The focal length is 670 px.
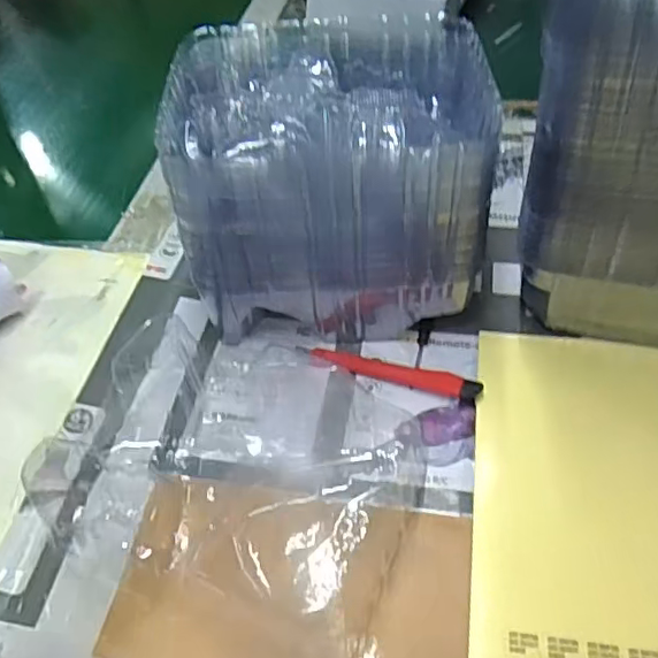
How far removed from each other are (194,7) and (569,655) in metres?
1.009

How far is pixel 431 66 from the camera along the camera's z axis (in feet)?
1.595

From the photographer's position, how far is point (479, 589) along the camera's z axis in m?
0.371

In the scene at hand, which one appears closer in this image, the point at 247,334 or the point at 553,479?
the point at 553,479

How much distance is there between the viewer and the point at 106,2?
3.348 ft

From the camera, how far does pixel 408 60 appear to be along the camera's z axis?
1.606 feet

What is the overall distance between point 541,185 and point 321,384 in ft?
0.645

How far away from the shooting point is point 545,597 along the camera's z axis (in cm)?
36.4

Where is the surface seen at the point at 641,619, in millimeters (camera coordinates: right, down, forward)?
(166, 155, 355)

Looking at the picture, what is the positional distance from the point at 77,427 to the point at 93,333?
0.090 m

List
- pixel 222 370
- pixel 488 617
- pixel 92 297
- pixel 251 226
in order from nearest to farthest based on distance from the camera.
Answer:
pixel 488 617 < pixel 251 226 < pixel 222 370 < pixel 92 297

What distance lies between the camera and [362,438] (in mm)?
442

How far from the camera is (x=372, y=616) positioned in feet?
1.200

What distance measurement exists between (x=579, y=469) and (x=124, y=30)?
89.2 cm

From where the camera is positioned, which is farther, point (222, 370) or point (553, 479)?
point (222, 370)

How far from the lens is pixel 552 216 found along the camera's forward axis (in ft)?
1.392

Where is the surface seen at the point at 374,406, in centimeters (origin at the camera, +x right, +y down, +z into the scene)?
(3.1, 5.3, 45.6)

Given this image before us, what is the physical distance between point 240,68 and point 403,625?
380 millimetres

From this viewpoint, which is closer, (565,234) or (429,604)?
(429,604)

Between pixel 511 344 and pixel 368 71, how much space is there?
22.9 cm

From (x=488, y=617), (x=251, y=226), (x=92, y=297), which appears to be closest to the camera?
(x=488, y=617)

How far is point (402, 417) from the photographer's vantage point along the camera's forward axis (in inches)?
17.61

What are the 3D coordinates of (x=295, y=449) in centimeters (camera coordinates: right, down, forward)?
(-2.2, 7.9, 43.9)
